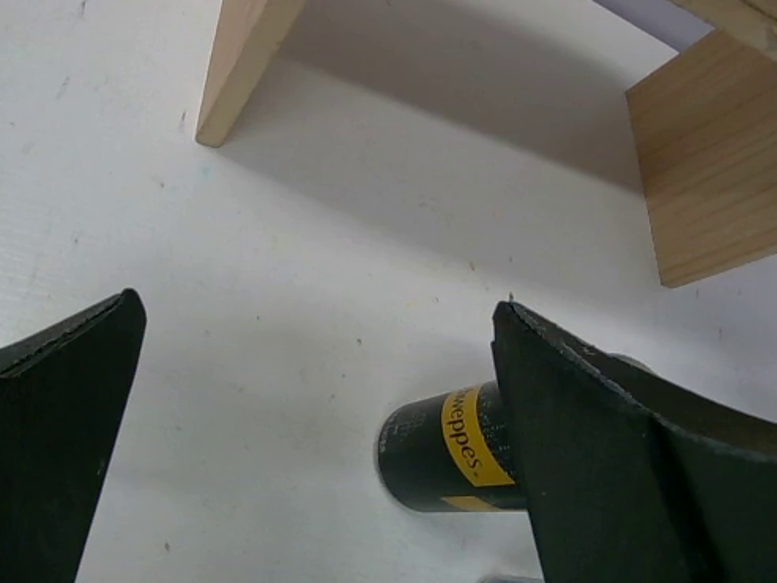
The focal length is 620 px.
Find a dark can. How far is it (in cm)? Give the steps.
Position in the image: (443, 448)
Opposite edges: (429, 398), (458, 511)
Apparent span = sqrt((458 - 429)**2 + (511 - 398)**2) = 117 px
Actual span ~ 5.2 cm
Depth = focal length * actual span / apparent span = 620 * 5.2 / 117 = 27.6 cm
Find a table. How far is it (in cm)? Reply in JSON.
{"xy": [27, 93], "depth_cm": 31.3}
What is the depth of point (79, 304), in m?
0.29
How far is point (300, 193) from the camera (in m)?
0.37
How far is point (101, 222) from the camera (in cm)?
30.7
